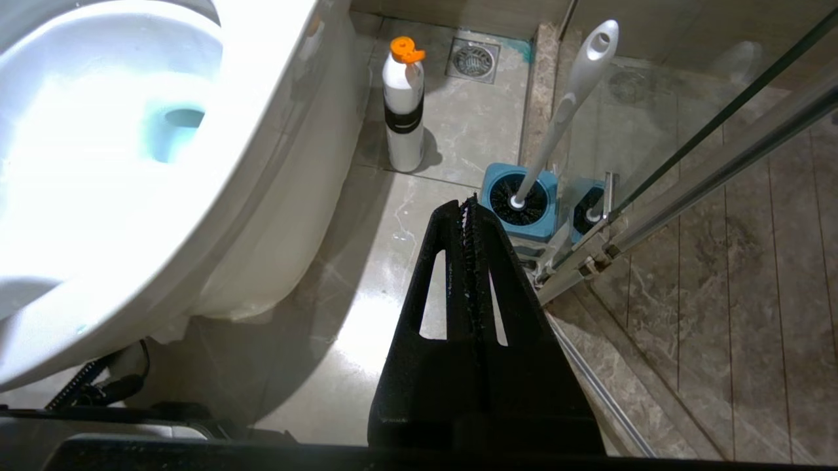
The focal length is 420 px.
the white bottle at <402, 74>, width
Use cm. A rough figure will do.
around 6 cm
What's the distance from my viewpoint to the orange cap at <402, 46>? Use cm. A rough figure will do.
around 52 cm
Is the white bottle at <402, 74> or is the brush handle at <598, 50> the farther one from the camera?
the white bottle
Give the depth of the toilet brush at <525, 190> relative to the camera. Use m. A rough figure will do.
around 0.53 m
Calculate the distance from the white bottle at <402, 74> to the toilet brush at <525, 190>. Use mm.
around 218 mm
